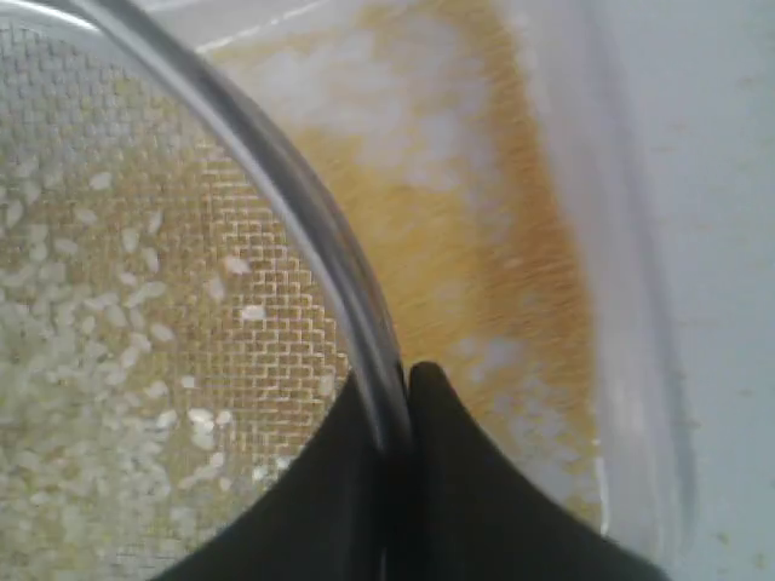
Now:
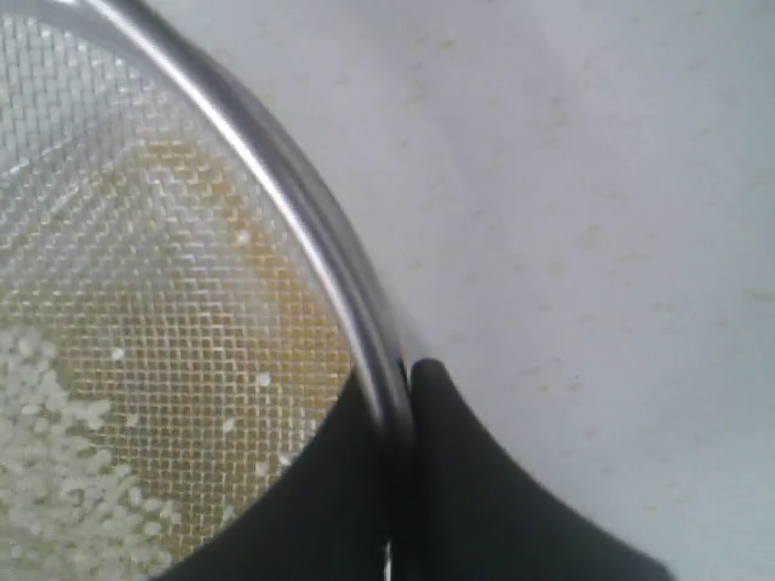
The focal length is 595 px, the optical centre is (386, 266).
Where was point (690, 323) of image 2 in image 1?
out of view
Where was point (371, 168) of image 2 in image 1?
[647, 114]
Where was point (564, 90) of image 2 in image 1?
out of view
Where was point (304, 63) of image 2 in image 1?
out of view
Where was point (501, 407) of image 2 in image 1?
[693, 426]
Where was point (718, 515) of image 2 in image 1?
out of view
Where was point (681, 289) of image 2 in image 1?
out of view
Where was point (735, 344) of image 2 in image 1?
out of view
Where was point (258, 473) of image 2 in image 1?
hidden
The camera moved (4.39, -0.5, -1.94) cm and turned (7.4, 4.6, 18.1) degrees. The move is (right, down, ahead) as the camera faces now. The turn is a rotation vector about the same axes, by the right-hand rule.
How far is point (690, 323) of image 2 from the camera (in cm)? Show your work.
In image 1: out of view, so can't triangulate
Depth by eye ≈ 16.8 cm
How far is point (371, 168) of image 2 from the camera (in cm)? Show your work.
In image 1: (647, 114)
Lens distortion: small
Corrected for the turn = (647, 114) rotated by (-7.4, -4.6, -18.1) degrees = (541, 134)
Parallax in x = 541 − 371 = 170 px
Pixels from centre = 541 − 386 = 155 px
Depth = (focal length × move right − pixels from centre × move ahead) / parallax = (595 × 4.39 − 155 × (-1.94)) / 170 = (2612.05 − (-300.7)) / 170 = 2912.75 / 170 = 17.1 cm
